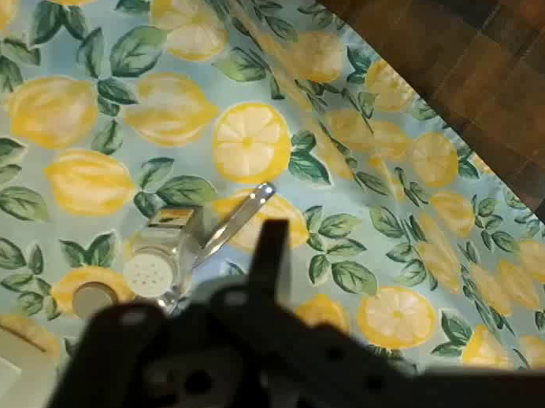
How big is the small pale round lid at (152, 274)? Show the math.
True size ~ 3.9 cm
Opposite edges: (133, 255), (168, 290)
Size in the image = sqrt((168 - 133)**2 + (290 - 255)**2) = 49 px
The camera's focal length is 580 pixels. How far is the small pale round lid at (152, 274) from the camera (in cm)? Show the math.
Distance from the camera = focal length * true size / size in the image = 580 * 3.9 / 49 = 46.2 cm
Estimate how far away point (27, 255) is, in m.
0.571
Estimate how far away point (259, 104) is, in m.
0.521
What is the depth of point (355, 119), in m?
0.731
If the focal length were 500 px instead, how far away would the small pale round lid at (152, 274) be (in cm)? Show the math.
Distance from the camera = focal length * true size / size in the image = 500 * 3.9 / 49 = 39.8 cm
